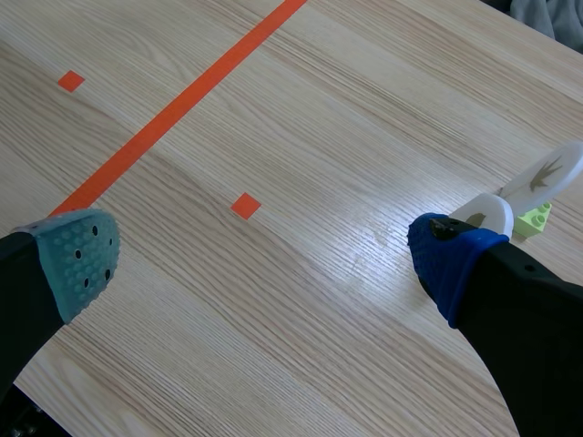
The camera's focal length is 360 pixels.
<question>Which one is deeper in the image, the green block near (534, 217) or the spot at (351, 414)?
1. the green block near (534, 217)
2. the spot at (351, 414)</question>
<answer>1</answer>
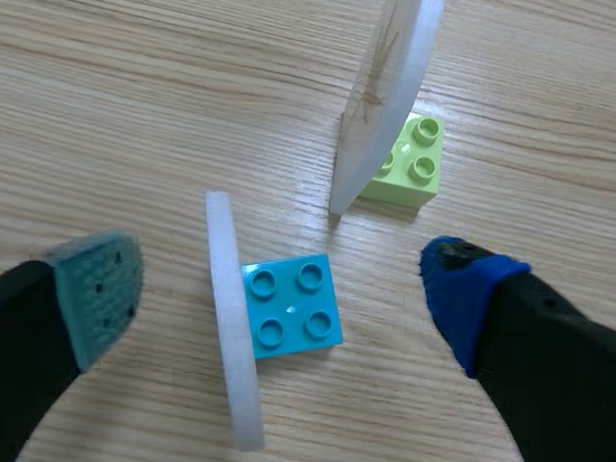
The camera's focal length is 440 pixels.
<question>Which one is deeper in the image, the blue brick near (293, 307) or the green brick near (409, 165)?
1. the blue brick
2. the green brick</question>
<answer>2</answer>
